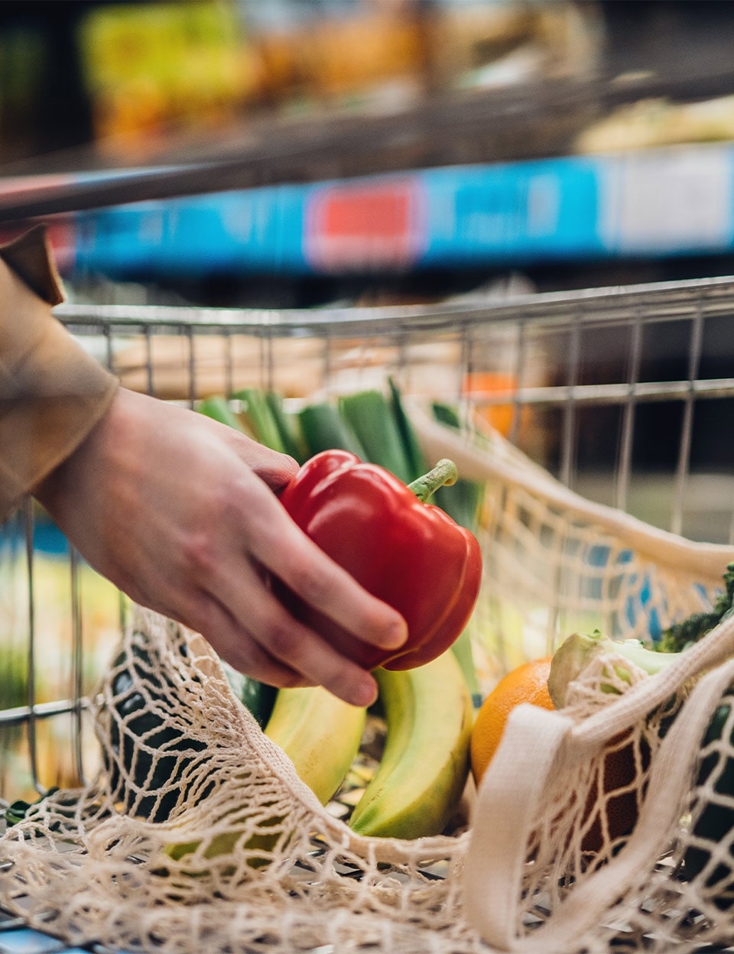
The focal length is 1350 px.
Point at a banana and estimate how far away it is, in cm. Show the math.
Pixel: (418, 752)
Endpoints: (399, 835), (445, 653)
Span in the image = sqrt((445 - 399)^2 + (835 - 653)^2) = 188 px
Real span: about 8.7 cm
Depth = focal length * real span / span in the image = 1350 * 8.7 / 188 = 62.5 cm
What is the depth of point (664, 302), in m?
0.757
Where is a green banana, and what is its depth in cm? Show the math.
Pixel: (310, 757)
Endpoints: (211, 858), (345, 703)
Span in the image = sqrt((345 - 211)^2 + (858 - 703)^2) = 205 px
Real span: about 9.3 cm
Depth = focal length * real span / span in the image = 1350 * 9.3 / 205 = 61.2 cm
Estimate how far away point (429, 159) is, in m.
0.421
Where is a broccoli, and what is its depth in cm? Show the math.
Pixel: (588, 650)
Endpoints: (550, 669), (680, 653)
Span in the image = sqrt((680 - 550)^2 + (669 - 653)^2) = 131 px
Real span: about 5.4 cm
Depth = focal length * real span / span in the image = 1350 * 5.4 / 131 = 55.6 cm
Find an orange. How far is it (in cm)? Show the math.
Pixel: (502, 707)
Endpoints: (472, 772), (545, 657)
Span in the image = sqrt((545 - 472)^2 + (772 - 657)^2) = 136 px
Real span: about 6.2 cm
Depth = focal length * real span / span in the image = 1350 * 6.2 / 136 = 61.5 cm
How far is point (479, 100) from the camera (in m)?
0.398
